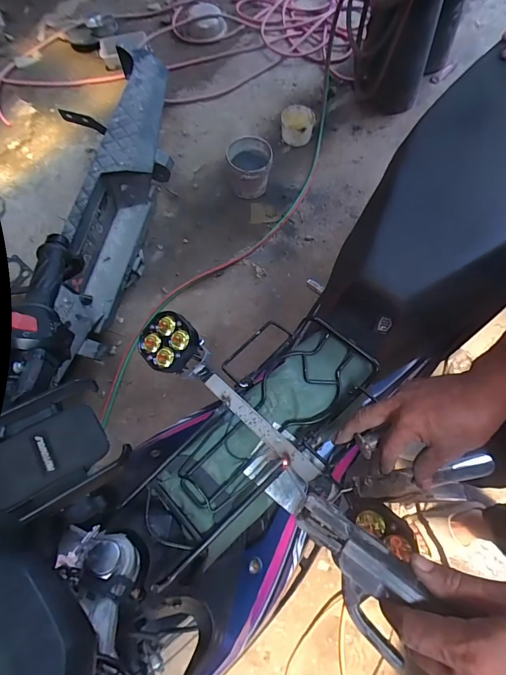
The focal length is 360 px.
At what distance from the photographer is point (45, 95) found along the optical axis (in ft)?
6.254

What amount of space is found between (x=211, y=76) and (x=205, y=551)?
2194 millimetres

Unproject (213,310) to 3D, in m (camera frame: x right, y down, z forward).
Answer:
(-0.162, -0.110, 1.474)

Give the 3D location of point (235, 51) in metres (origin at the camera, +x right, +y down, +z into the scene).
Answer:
(-0.093, -1.527, 1.931)

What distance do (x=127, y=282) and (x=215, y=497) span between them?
129.8cm

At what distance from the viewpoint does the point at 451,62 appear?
1826mm

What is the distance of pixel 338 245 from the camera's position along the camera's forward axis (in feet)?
5.001

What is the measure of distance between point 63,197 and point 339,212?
1260 millimetres

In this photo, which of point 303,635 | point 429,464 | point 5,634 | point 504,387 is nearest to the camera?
point 5,634

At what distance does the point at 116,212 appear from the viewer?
149.3 cm

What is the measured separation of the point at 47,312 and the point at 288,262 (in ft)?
4.060

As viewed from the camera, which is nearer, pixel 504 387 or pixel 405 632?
pixel 405 632

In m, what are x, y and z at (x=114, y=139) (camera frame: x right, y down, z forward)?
(-0.520, -0.744, 1.358)

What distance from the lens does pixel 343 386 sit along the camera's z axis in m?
0.481

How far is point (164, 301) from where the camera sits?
1547 millimetres

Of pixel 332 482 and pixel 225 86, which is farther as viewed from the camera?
pixel 225 86

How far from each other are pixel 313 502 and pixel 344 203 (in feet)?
5.239

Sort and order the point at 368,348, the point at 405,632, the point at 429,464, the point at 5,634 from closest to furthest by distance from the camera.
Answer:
the point at 5,634 < the point at 405,632 < the point at 429,464 < the point at 368,348

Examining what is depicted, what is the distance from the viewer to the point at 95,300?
1.427 metres

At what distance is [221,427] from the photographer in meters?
0.457

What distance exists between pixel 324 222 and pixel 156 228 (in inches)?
29.60

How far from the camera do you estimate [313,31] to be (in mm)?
1920

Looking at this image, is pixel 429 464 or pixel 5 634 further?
pixel 429 464
